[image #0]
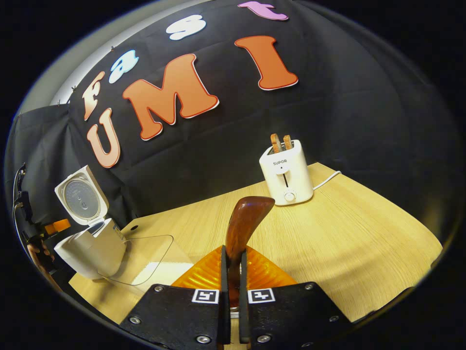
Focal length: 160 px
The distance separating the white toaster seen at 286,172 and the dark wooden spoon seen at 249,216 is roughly 29.6 centimeters.
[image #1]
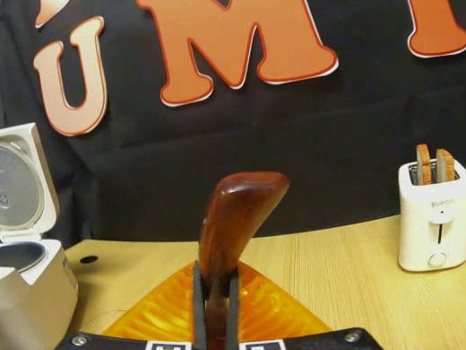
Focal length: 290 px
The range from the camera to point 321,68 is 48.3 centimeters.
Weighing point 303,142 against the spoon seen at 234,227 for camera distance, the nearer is the spoon seen at 234,227.
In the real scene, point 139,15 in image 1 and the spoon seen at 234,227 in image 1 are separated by 62.8 centimeters, point to point.
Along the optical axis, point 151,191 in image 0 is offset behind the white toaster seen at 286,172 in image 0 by 34.1 centimeters.
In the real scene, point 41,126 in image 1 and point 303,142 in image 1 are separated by 72.3 centimeters, point to point.
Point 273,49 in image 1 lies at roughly 49.0 centimeters from the camera.
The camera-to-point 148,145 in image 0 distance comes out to 59.3 centimeters.
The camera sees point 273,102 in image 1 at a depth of 53.5 centimeters.
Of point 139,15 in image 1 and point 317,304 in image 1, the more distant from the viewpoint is point 139,15 in image 1.
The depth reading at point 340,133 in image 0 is 47.8 centimeters.
